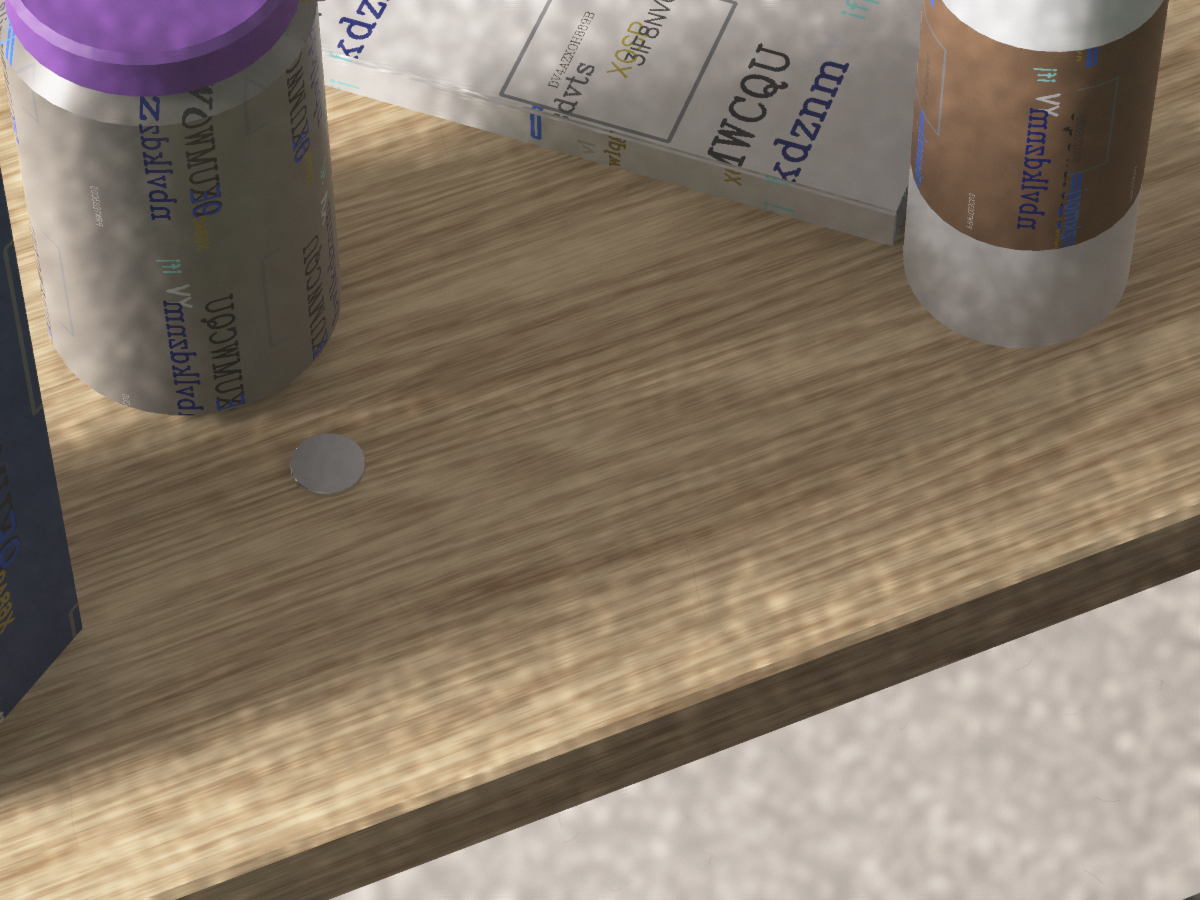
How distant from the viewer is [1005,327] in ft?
3.711

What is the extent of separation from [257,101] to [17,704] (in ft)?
0.533

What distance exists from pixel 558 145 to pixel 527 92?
0.055 feet

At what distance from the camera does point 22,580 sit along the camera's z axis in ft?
3.423

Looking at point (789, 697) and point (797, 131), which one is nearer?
point (789, 697)

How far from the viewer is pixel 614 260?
3.793ft

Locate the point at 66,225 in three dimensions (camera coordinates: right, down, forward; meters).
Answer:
(-0.131, -0.055, 1.071)

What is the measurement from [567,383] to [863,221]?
93mm

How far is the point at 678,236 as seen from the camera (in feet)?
3.808

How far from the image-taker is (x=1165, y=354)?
3.727ft

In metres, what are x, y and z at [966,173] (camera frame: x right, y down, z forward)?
(0.092, -0.069, 1.091)

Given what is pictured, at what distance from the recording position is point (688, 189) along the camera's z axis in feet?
3.841

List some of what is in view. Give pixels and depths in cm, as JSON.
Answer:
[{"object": "coin", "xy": [327, 465], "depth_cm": 111.3}]

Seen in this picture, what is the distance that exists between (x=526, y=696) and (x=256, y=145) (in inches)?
5.94

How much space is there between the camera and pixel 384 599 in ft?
3.578

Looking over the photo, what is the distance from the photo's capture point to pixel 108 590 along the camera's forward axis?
1093 mm

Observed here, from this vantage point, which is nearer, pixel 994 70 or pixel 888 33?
pixel 994 70
